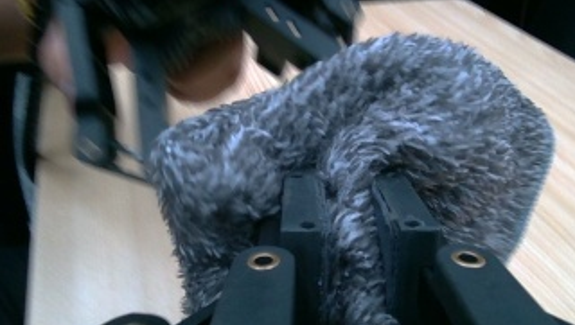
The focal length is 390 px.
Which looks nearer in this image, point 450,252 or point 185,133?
point 450,252

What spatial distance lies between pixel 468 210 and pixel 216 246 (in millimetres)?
63

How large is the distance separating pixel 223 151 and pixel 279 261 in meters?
0.033

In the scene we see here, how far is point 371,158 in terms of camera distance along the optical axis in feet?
0.301

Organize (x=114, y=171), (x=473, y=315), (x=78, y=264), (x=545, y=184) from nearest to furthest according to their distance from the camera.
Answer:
(x=473, y=315), (x=114, y=171), (x=78, y=264), (x=545, y=184)

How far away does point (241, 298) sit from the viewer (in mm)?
61

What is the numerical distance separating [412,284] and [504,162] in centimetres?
4.3

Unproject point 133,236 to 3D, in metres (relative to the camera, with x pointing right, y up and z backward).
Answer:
(-0.098, -0.047, -0.253)

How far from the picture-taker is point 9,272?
0.321m

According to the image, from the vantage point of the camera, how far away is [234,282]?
0.065 m

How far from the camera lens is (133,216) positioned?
0.866 feet

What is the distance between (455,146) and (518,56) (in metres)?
0.484

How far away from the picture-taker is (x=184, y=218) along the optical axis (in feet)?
0.286

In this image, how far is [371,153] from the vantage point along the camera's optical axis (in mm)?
92

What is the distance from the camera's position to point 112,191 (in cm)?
28.0

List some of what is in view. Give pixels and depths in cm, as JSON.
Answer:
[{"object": "fluffy grey cloth", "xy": [360, 160], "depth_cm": 9.2}]

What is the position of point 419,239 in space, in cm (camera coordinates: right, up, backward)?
(2.5, -1.5, -7.3)

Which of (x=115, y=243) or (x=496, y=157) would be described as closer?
(x=496, y=157)
